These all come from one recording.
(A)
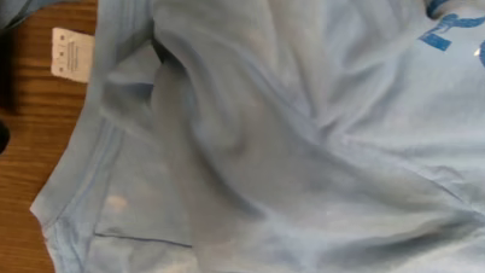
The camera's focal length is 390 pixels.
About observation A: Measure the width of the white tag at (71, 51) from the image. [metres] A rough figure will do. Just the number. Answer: 0.02
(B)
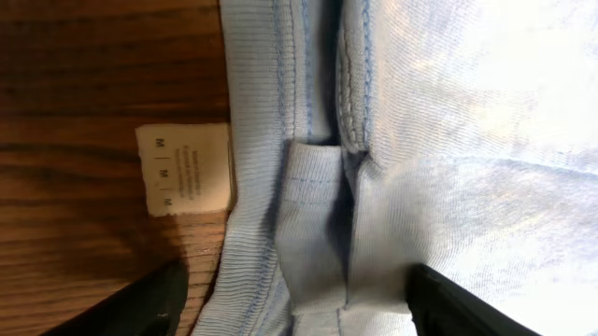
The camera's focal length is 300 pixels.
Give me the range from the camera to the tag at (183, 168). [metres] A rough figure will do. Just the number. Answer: 0.08
